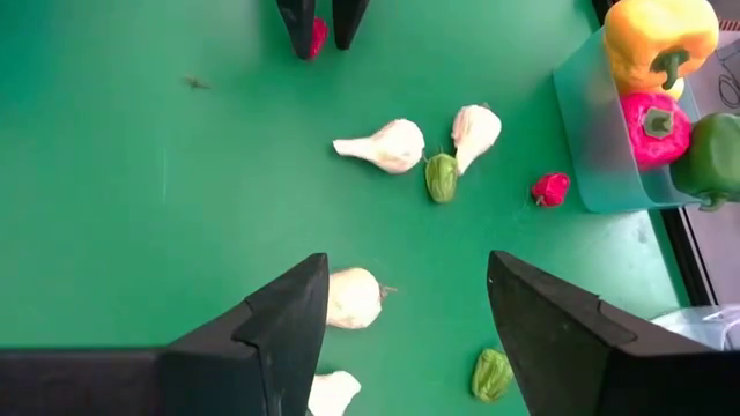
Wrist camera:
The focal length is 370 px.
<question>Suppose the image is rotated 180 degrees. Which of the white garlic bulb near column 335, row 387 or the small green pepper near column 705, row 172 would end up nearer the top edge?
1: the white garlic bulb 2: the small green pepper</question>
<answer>1</answer>
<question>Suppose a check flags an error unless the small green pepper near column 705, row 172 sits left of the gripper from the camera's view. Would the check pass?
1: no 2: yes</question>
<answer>1</answer>
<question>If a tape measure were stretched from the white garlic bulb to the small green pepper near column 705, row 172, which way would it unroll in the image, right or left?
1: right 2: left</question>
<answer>1</answer>
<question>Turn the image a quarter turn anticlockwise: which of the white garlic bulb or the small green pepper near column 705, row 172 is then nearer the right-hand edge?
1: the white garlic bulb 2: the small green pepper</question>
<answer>1</answer>
